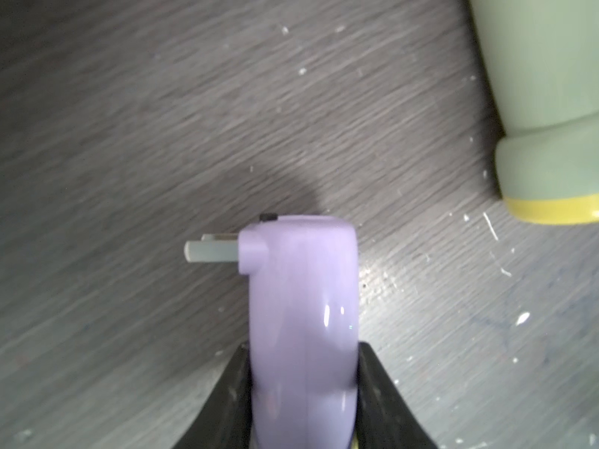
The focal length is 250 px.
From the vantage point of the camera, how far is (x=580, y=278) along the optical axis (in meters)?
0.142

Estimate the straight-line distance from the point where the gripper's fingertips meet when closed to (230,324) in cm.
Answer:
2.9

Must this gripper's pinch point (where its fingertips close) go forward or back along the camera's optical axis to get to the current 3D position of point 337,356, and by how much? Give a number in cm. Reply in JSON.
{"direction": "back", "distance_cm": 2.4}

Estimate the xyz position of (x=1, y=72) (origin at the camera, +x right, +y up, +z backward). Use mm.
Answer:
(-87, 42, -72)

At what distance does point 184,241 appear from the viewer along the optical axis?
0.091 m

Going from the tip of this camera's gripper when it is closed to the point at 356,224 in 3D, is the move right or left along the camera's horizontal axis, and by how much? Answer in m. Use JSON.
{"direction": "right", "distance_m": 0.024}

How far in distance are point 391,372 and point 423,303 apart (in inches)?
1.34

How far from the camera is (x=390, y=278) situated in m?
0.113

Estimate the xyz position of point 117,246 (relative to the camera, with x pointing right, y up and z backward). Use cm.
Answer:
(-6.2, -0.7, -8.6)

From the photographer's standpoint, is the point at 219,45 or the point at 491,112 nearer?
the point at 219,45

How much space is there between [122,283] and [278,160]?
68 millimetres

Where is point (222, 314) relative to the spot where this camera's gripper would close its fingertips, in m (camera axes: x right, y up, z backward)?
(-0.030, 0.015, -0.001)

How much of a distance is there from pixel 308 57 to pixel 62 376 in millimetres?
136

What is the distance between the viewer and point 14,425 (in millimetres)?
87

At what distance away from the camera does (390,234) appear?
0.110 m

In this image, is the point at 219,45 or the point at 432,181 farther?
the point at 432,181

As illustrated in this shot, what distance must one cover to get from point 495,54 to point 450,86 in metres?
0.018

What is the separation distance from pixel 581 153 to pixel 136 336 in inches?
6.29

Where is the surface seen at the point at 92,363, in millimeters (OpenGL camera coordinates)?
(-73, -46, -90)

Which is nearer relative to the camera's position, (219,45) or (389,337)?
(219,45)

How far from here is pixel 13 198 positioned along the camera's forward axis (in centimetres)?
7.7

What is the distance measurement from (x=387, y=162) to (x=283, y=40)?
59 millimetres

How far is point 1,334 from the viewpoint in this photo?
0.082m

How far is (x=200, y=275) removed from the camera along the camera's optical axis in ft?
0.308

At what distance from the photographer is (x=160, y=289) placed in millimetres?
91
